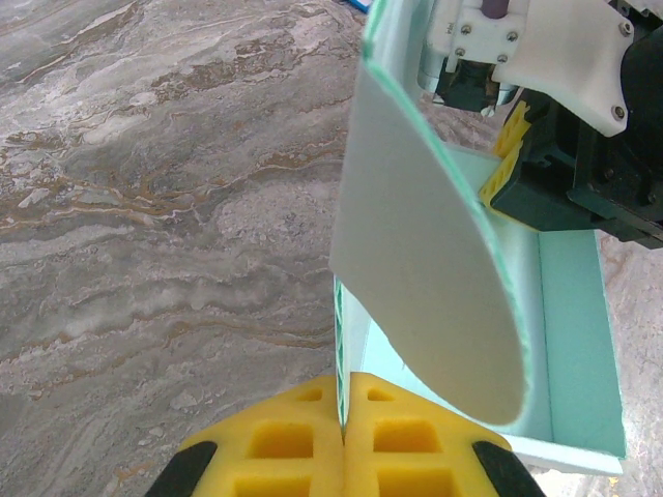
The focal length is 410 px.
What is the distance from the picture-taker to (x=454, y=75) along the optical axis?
0.149m

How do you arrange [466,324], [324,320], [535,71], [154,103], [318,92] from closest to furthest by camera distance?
[466,324] < [535,71] < [324,320] < [154,103] < [318,92]

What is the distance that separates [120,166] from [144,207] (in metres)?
0.035

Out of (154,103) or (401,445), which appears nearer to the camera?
(401,445)

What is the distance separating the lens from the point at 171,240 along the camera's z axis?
0.220 meters

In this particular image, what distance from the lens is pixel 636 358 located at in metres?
0.223

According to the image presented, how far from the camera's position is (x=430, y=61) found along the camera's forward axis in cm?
14.5

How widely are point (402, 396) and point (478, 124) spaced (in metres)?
0.270

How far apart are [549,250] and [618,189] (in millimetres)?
83

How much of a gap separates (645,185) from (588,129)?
30 millimetres

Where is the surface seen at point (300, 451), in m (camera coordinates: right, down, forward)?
(-0.006, 0.036, 0.071)

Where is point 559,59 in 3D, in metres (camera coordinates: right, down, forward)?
(0.078, -0.066, 0.141)

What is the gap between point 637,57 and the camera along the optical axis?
0.471 ft

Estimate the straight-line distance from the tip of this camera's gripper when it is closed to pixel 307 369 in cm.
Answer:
10.7

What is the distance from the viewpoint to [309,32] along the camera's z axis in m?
0.330

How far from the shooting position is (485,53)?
0.139 m

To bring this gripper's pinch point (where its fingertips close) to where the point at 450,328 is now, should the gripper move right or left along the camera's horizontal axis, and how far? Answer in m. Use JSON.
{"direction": "right", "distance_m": 0.018}

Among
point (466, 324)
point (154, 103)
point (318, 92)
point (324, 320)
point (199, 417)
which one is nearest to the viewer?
point (466, 324)

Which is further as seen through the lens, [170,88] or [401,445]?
[170,88]

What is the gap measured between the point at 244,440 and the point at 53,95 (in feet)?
0.948

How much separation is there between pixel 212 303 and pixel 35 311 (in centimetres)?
8.2

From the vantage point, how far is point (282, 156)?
0.260 meters

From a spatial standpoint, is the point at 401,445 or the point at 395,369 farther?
the point at 395,369

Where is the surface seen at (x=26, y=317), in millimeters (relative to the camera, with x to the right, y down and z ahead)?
(-147, 32, 190)

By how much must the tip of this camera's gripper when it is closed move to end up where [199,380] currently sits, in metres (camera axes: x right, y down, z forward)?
(-0.065, 0.026, 0.094)

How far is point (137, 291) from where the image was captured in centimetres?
20.4

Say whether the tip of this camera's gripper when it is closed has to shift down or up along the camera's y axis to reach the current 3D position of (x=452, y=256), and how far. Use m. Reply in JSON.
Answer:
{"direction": "up", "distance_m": 0.034}
